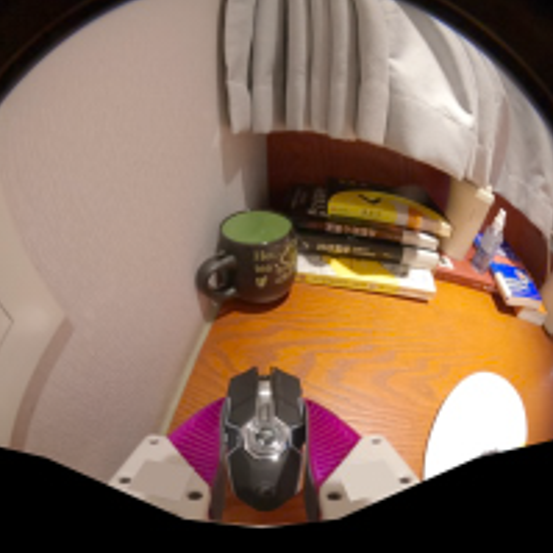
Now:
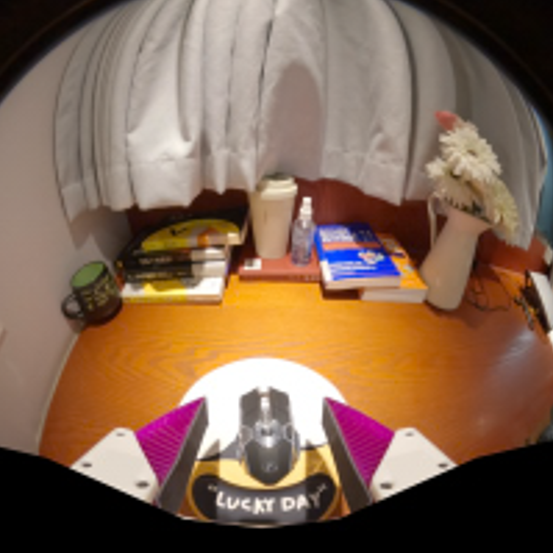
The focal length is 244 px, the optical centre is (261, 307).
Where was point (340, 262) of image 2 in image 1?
[507, 277]
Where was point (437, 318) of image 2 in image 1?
[547, 341]
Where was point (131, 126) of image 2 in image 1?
[392, 53]
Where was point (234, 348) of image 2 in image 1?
[460, 361]
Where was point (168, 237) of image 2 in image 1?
[366, 204]
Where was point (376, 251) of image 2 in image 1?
[523, 272]
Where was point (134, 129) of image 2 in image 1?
[396, 58]
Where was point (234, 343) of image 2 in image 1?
[458, 355]
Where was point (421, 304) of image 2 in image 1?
[539, 327]
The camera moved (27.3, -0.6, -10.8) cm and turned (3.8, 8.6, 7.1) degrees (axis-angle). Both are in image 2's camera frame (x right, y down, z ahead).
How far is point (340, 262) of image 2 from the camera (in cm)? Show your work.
In image 1: (507, 277)
Lens distortion: too large to triangulate
Depth by eye: about 44.2 cm
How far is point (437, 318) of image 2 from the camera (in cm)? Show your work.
In image 1: (547, 341)
Lens distortion: too large to triangulate
Depth by eye: about 40.0 cm
